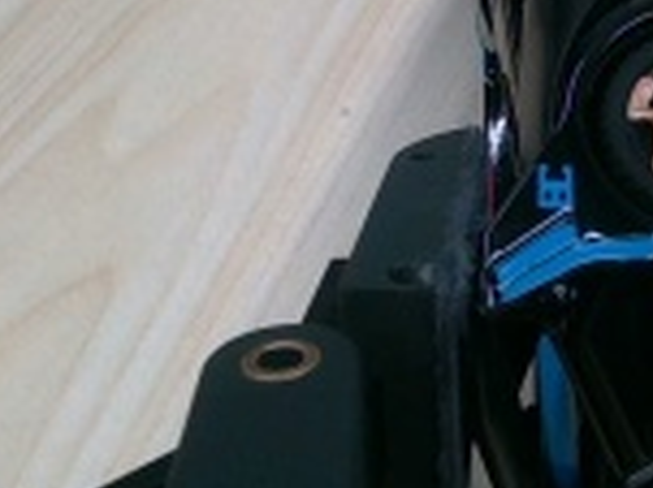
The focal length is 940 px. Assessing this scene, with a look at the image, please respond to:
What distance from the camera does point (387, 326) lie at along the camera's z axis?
0.07m

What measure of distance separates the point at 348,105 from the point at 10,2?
0.08m

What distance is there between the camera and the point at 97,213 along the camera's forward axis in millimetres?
173

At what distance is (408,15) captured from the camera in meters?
0.18

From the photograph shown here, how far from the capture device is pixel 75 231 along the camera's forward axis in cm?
17.2

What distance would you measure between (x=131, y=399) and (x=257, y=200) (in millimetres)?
37

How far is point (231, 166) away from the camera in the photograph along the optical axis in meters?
0.17

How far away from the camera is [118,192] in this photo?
174 mm

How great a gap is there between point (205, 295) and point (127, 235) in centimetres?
1.9

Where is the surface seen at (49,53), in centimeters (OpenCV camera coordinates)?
(-5.2, -3.7, 19.5)

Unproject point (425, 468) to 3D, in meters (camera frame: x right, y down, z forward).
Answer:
(0.008, 0.016, 0.071)

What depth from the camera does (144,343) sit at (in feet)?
0.52

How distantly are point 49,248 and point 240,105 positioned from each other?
0.129ft

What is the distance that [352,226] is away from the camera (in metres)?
0.16

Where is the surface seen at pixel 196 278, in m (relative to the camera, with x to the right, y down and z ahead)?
(-0.020, 0.005, 0.161)

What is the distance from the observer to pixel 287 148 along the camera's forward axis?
170 millimetres
